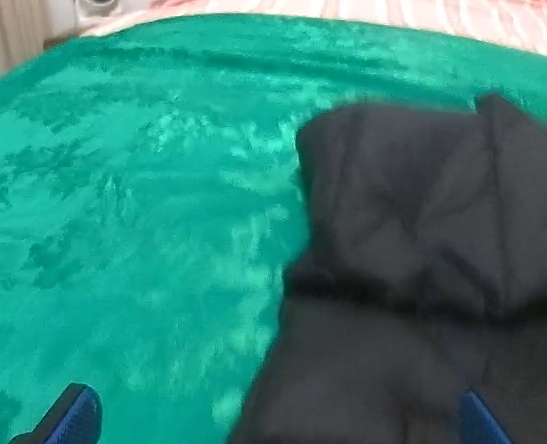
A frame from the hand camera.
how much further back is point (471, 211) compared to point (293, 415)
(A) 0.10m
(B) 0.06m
(B) 0.06m
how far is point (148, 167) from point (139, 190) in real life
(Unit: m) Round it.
0.04m
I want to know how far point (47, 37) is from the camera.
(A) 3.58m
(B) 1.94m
(B) 1.94m
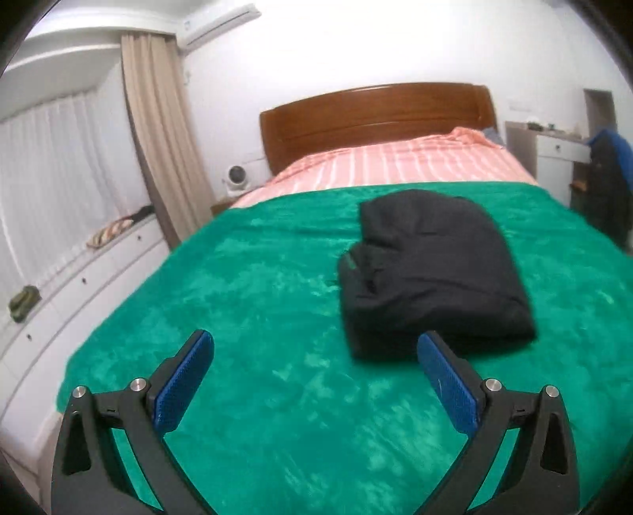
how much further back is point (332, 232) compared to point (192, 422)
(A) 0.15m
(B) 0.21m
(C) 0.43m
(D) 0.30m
(C) 0.43m
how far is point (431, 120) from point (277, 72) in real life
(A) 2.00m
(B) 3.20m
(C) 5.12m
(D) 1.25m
(D) 1.25m
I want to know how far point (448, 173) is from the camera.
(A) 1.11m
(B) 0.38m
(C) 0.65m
(A) 1.11m
